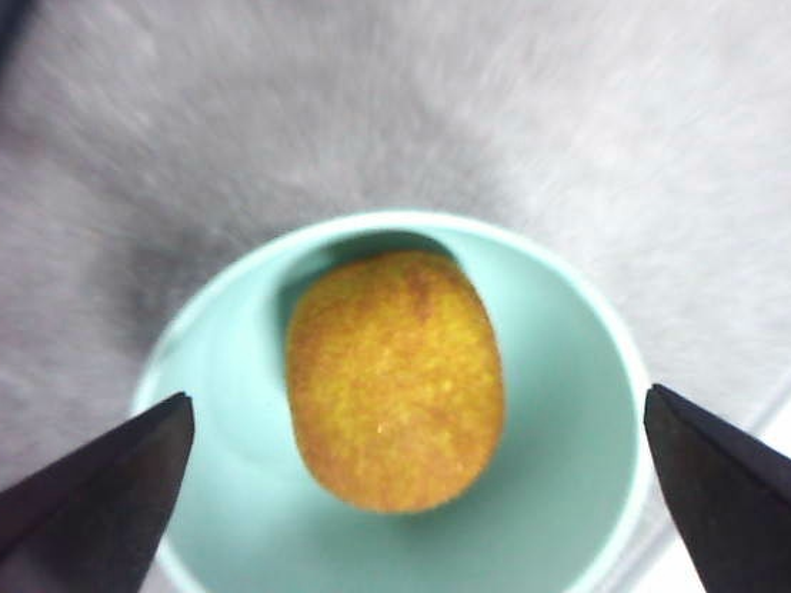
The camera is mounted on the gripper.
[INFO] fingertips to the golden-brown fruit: 34 millimeters
